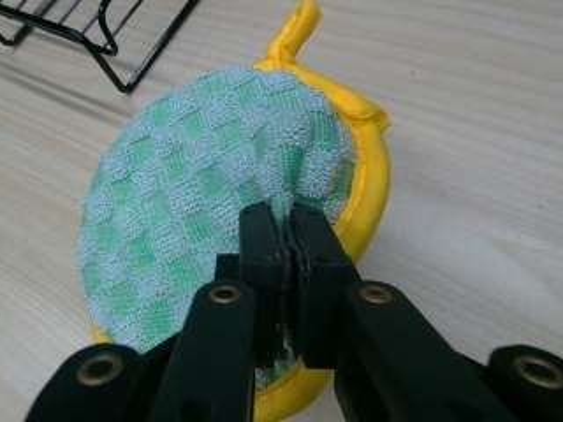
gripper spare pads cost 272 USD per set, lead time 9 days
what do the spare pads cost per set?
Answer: 272 USD
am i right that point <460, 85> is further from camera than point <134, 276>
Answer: yes
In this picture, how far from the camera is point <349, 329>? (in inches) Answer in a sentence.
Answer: The camera is 2.7 inches from point <349, 329>.
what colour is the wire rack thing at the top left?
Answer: Black
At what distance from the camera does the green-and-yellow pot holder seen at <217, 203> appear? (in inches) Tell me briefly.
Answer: Close to 4.6 inches.
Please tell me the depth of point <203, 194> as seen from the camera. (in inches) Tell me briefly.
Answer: Somewhere near 4.7 inches.
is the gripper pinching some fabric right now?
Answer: Yes, the jaws are closed on a fold of the round cloth pad.
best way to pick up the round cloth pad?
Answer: Pinch a fold of the fabric
